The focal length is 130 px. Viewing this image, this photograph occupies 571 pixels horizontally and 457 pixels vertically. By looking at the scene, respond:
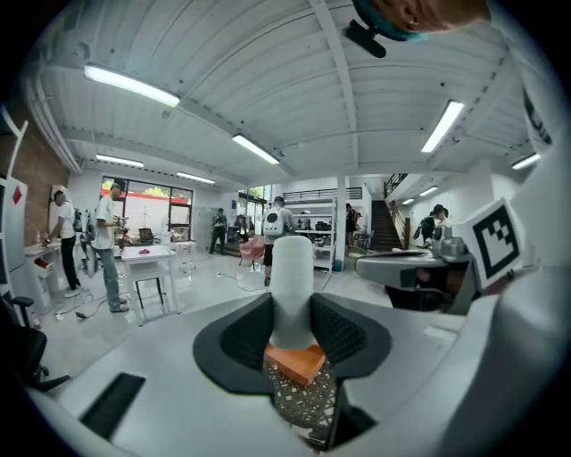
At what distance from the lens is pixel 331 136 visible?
220.4cm

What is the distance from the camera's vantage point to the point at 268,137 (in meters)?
2.362

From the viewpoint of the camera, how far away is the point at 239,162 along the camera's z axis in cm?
347.7

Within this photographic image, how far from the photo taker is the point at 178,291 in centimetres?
189.4

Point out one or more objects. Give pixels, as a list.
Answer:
- cylinder (292, 284)
- orange box (300, 361)

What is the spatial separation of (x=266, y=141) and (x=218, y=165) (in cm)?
194.1

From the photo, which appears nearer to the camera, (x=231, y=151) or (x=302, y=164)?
(x=231, y=151)

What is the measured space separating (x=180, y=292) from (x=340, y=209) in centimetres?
408.9

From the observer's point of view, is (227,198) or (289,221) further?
(227,198)

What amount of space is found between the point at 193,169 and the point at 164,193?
5.823 feet

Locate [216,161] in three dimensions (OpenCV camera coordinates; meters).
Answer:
(-2.017, -1.885, 3.286)

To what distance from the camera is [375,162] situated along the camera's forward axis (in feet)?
9.980

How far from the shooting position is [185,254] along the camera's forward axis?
155.33 inches

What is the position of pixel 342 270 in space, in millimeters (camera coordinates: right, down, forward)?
(1414, 1101, 3337)

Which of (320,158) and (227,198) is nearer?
(320,158)

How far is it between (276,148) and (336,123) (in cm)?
141.5

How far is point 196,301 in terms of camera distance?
172.7 cm

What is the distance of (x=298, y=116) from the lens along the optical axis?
178.8 cm
